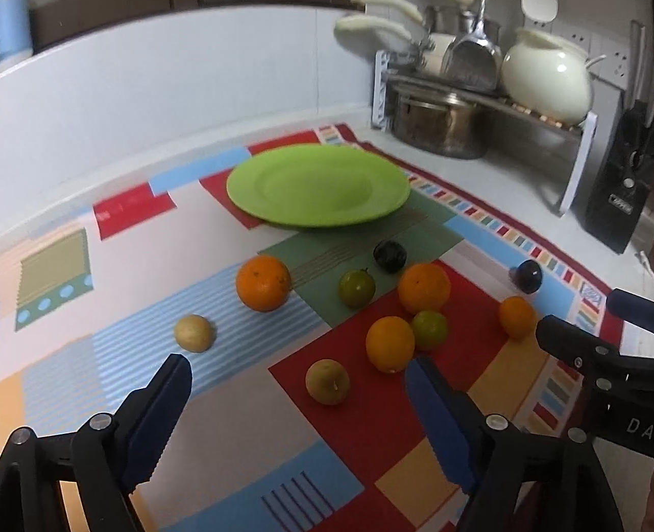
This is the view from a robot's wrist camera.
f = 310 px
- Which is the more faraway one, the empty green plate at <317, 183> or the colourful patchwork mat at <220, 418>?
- The empty green plate
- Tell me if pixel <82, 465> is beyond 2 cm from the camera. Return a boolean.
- True
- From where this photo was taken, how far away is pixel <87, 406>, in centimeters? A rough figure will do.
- 15 cm
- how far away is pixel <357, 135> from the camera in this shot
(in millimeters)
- 549 mm
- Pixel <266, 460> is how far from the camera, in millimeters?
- 147 mm
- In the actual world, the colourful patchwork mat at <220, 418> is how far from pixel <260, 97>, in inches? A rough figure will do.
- 17 in
